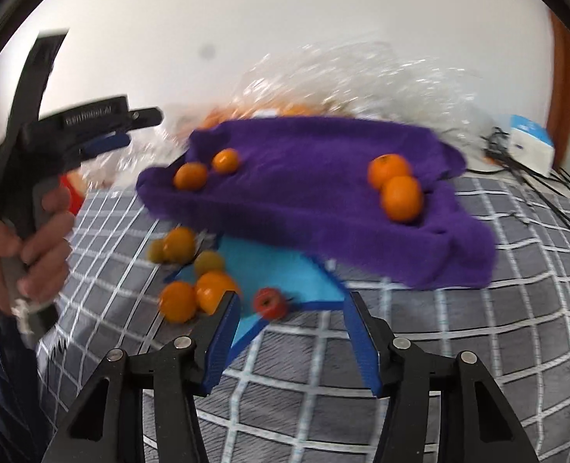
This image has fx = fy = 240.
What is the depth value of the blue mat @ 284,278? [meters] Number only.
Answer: 0.181
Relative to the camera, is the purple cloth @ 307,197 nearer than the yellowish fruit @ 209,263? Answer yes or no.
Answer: No.
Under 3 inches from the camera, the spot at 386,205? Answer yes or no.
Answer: No.
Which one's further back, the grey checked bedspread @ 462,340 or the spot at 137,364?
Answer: grey checked bedspread @ 462,340
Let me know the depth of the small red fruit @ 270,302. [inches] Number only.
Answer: 5.9
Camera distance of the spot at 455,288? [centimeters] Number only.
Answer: 14.2
